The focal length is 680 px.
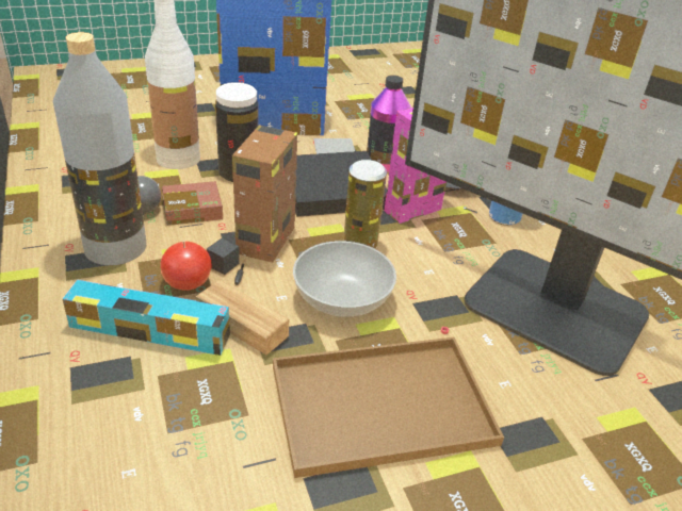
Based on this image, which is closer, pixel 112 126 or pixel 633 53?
pixel 633 53

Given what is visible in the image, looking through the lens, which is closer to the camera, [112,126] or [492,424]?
[492,424]

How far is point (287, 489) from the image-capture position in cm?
69.8

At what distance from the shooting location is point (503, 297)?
3.099 ft

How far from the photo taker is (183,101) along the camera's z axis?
1.102 meters

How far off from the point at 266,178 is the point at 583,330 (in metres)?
0.466

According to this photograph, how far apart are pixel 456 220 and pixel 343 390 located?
414 millimetres

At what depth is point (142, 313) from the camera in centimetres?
81.7

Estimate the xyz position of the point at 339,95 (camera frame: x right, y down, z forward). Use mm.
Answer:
(-3, -342, 1449)

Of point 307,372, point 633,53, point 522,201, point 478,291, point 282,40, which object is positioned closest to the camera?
point 633,53

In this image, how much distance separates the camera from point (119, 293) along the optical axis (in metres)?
0.841

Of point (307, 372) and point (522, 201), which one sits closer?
point (307, 372)

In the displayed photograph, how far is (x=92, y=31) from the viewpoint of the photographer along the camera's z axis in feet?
4.794

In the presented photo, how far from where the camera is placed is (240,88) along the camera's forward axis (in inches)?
42.71

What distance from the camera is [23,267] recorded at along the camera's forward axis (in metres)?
0.942

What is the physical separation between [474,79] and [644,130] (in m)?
0.211

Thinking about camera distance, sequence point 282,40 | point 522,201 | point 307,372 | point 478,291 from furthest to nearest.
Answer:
point 282,40
point 478,291
point 522,201
point 307,372

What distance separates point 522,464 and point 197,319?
0.406 m

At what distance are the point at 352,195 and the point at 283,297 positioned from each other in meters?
0.174

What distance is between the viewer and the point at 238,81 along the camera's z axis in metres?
1.219

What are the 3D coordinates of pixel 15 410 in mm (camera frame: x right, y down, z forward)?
(-361, 172, 752)

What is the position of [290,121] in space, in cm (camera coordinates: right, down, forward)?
(-9.5, -25.1, 127.7)

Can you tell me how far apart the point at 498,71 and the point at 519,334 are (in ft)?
1.112
